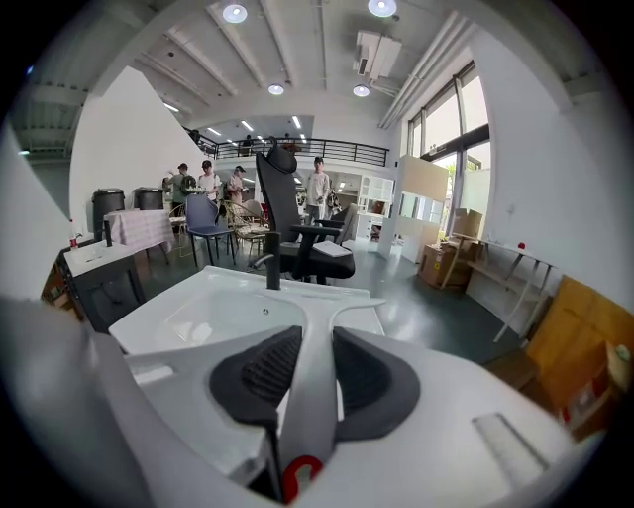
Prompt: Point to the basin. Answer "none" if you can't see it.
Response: <189, 303>

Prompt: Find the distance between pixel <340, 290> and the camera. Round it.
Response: 0.5 m

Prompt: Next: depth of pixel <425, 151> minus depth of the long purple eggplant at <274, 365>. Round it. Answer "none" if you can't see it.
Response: none

